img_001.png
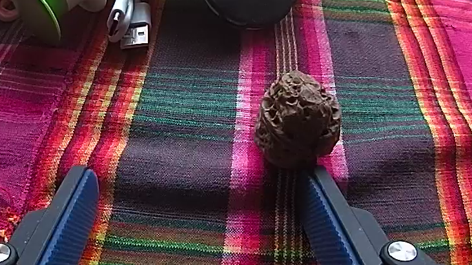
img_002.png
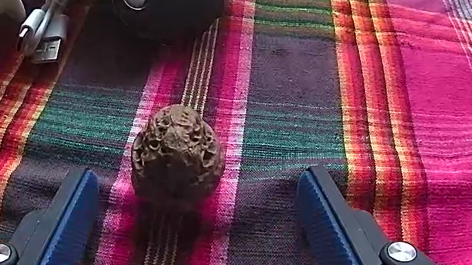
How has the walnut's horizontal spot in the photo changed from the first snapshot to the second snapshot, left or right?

left

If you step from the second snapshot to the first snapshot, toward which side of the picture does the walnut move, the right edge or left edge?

right edge

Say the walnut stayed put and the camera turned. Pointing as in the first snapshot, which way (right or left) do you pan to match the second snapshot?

right

